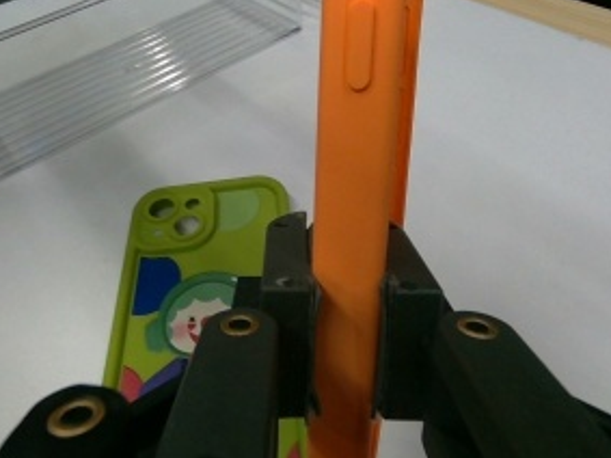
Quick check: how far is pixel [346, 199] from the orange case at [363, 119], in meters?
0.012
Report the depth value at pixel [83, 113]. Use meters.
0.298
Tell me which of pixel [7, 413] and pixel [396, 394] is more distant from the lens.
pixel [7, 413]
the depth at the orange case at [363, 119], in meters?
0.067
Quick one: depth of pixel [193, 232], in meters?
0.213
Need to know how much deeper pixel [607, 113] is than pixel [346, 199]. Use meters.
0.197
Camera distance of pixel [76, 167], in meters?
0.264
